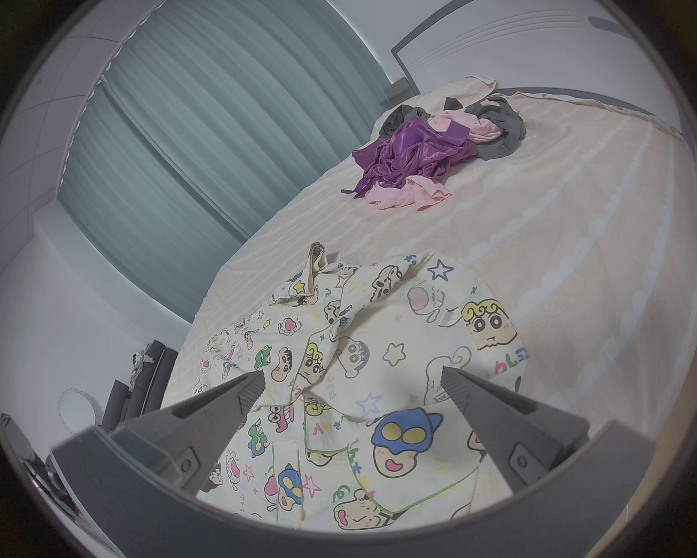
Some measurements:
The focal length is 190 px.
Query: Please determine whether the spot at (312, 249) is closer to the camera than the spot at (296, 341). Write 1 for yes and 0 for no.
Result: 0
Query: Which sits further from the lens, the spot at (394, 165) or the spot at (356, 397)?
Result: the spot at (394, 165)
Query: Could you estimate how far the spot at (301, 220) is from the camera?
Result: approx. 0.665 m
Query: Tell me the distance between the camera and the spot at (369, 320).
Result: approx. 0.210 m
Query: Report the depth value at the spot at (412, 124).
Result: approx. 0.317 m
